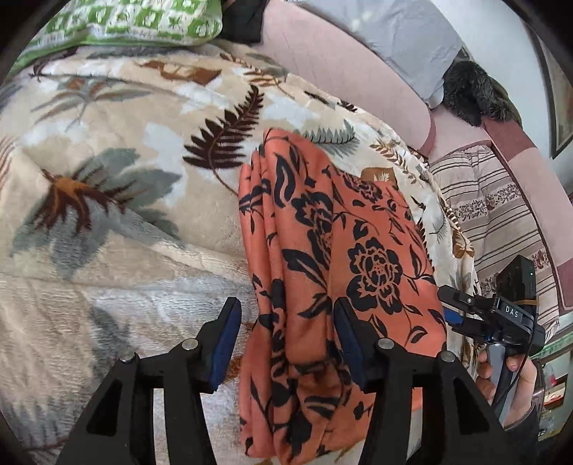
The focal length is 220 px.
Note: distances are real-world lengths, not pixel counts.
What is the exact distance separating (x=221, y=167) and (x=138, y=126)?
0.341 ft

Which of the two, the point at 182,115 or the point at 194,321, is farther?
the point at 182,115

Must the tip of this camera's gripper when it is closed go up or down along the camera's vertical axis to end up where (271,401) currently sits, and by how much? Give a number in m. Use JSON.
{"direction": "down", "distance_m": 0.052}

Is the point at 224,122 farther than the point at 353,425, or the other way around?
the point at 224,122

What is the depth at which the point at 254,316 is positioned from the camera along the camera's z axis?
0.478 feet

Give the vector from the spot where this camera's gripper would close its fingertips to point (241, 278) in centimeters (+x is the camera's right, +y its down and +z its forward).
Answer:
(-3.1, -1.3, 1.9)

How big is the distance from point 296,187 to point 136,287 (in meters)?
0.122

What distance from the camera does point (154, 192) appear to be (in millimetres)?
147

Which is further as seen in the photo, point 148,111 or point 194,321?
point 148,111

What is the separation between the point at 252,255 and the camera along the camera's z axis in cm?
13.8

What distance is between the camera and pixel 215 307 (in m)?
0.135

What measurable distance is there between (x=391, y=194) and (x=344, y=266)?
7.25 inches

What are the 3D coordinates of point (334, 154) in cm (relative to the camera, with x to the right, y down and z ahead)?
(7.7, -14.6, 32.2)

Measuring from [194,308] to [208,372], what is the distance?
0.224ft

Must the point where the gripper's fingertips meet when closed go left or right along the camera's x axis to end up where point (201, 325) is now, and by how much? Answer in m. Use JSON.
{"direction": "left", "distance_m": 0.053}

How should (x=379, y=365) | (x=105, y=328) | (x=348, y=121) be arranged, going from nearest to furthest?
(x=379, y=365) → (x=105, y=328) → (x=348, y=121)

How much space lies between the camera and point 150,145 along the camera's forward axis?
16.0cm

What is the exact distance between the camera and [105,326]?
90mm

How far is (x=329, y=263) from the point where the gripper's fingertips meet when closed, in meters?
0.037

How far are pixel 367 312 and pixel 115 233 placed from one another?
0.186 meters

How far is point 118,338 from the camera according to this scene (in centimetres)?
9.2

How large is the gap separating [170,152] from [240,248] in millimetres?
114

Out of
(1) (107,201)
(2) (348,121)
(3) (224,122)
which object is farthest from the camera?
(2) (348,121)

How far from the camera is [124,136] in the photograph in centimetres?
14.6

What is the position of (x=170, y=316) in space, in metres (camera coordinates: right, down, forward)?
(-0.071, 0.043, 0.117)

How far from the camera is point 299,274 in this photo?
0.381 feet

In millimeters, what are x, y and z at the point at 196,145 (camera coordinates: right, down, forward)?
(-89, -100, 189)
